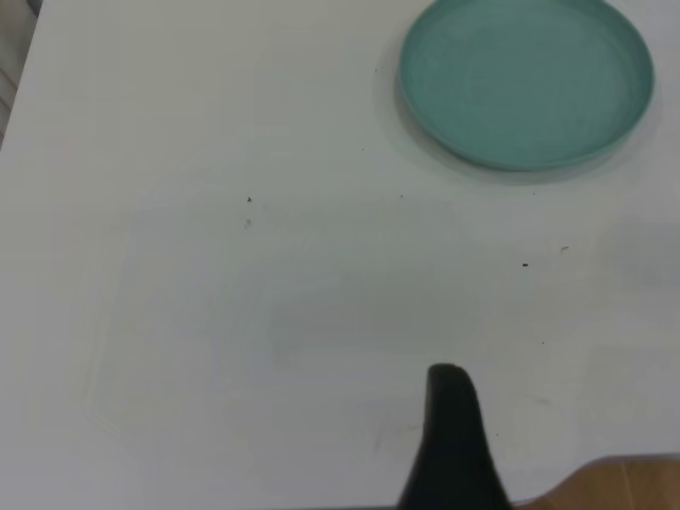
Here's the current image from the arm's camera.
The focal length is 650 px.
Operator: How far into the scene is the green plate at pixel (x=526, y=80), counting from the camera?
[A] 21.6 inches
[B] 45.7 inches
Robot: [A]
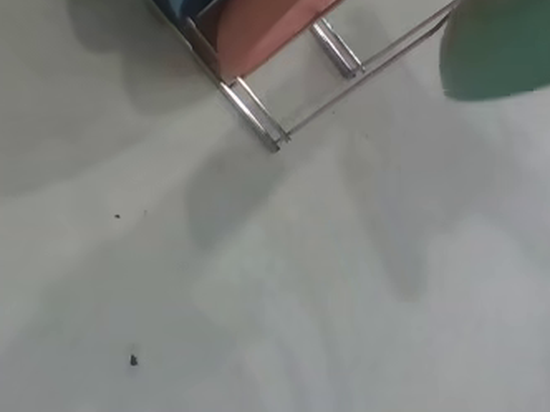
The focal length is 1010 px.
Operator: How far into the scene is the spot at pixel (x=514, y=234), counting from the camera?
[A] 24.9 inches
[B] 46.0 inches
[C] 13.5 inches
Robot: [A]
